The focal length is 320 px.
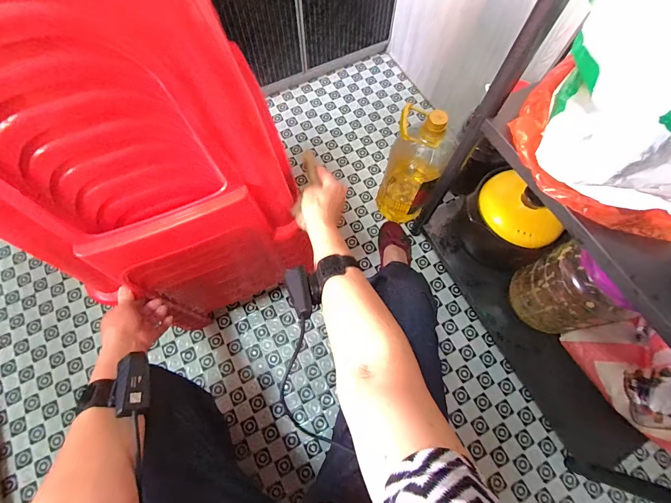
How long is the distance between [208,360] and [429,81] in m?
1.094

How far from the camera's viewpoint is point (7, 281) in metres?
0.897

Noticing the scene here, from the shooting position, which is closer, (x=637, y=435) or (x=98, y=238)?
(x=98, y=238)

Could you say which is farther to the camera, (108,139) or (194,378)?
(194,378)

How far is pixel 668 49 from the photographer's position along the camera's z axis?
0.286m

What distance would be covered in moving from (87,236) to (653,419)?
3.385 ft

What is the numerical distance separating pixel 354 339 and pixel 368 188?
71.5 cm

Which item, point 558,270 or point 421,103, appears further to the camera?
point 421,103

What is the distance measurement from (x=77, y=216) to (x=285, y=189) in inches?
10.62

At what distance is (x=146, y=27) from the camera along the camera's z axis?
10.22 inches

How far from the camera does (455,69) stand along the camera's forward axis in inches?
37.83

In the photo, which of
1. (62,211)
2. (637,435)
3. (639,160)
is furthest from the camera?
(637,435)

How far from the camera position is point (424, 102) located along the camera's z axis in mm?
1130

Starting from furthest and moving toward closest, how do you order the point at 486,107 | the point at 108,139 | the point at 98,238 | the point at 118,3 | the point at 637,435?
the point at 637,435 > the point at 486,107 > the point at 98,238 > the point at 108,139 > the point at 118,3

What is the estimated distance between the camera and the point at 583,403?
731 mm

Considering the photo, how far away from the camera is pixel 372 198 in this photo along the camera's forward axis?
0.992 meters

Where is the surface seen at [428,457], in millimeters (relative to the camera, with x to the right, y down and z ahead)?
(65, 144, 224)

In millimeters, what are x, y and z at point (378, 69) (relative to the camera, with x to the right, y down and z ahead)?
(158, -673, 1188)

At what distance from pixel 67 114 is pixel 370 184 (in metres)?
0.807

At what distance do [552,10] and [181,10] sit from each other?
15.37 inches

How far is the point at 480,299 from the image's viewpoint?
2.716ft

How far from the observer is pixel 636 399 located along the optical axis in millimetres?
626

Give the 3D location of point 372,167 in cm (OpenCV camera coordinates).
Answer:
(12.0, -27.1, 103.5)
